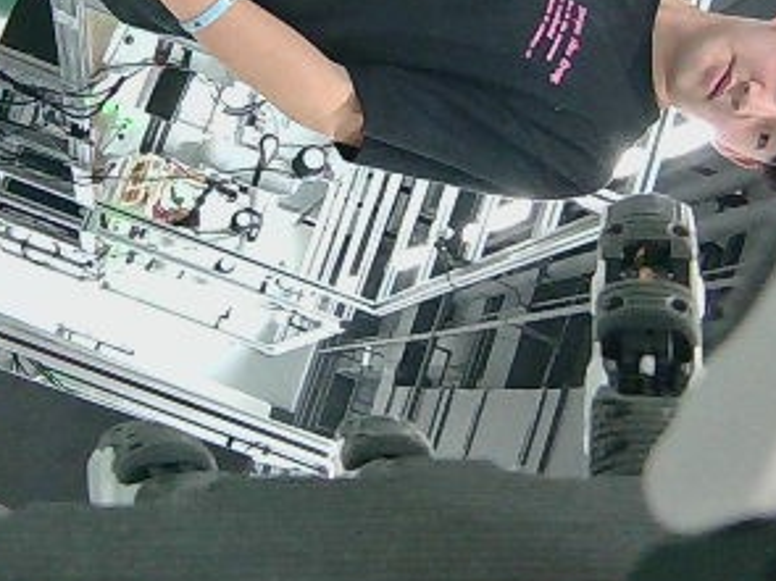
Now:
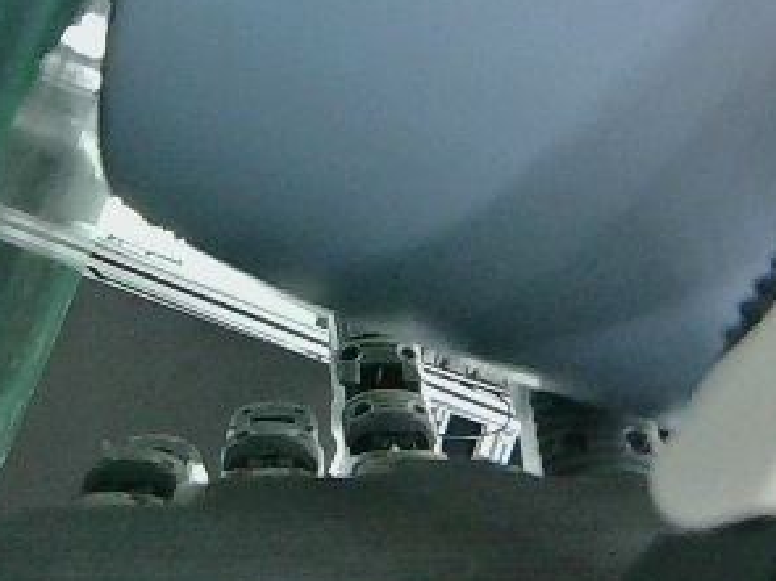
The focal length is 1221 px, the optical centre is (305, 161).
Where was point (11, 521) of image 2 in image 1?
on the gripper
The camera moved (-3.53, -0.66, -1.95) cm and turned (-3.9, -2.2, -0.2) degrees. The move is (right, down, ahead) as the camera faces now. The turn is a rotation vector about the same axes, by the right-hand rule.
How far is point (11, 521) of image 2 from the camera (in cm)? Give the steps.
Same point in image 1: it moves with the camera, so can't triangulate
Depth by eye ~ 9.6 cm
